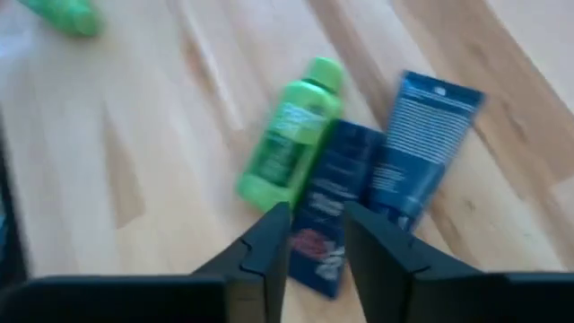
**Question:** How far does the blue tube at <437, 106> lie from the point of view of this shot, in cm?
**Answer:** 16.2 centimetres

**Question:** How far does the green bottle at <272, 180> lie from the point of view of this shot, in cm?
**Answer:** 16.9 centimetres

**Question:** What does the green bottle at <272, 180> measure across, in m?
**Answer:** 0.034 metres

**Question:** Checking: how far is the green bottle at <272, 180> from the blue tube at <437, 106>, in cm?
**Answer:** 10.2 centimetres

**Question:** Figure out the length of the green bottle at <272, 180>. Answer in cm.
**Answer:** 9.8 centimetres

